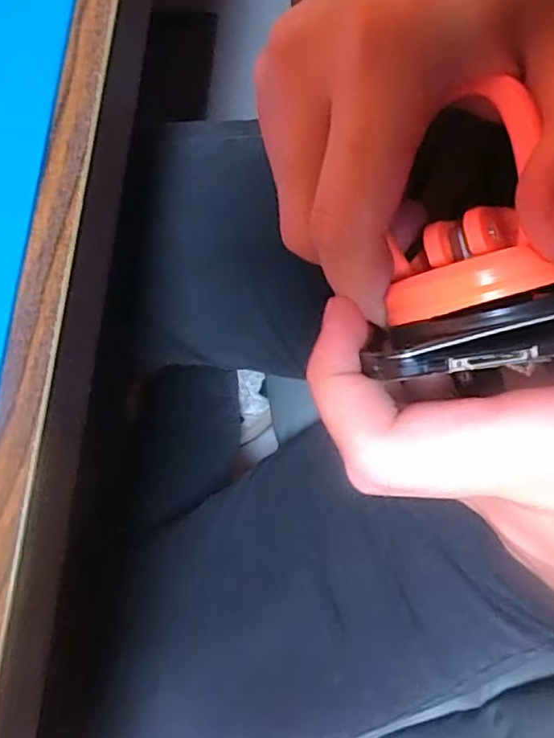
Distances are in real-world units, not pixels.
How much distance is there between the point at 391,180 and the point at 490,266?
0.108 feet

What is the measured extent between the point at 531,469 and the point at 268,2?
1.275 m

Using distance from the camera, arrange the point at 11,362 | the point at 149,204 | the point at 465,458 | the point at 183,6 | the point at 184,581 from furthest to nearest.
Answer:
the point at 183,6
the point at 184,581
the point at 149,204
the point at 11,362
the point at 465,458

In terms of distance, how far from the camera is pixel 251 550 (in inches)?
18.29

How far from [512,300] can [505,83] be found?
0.056 meters

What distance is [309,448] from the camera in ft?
1.612

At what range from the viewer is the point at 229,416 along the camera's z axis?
75.9cm

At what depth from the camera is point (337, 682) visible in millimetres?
423

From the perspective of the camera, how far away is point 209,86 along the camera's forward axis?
122.6cm

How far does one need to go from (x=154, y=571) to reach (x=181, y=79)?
3.391ft

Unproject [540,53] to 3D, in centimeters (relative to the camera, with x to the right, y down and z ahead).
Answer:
(6.7, -8.1, 13.9)

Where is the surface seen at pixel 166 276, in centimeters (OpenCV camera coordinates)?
(-7.3, -6.5, 40.9)

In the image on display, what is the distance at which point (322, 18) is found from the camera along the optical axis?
139 mm

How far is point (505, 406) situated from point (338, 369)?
41 mm

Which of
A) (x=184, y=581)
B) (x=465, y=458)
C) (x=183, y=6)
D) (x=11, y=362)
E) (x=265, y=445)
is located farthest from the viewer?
(x=183, y=6)

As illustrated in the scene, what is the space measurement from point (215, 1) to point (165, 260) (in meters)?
0.968

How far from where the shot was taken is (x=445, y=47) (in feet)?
0.441

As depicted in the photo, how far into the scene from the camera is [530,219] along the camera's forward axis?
0.130m

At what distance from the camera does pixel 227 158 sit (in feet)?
1.319

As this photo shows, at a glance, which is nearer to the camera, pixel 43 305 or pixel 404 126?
pixel 404 126

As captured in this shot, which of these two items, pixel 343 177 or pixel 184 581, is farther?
pixel 184 581

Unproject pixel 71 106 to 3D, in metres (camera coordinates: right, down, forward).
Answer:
(-0.085, -0.111, 0.245)

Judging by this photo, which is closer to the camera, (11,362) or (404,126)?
(404,126)
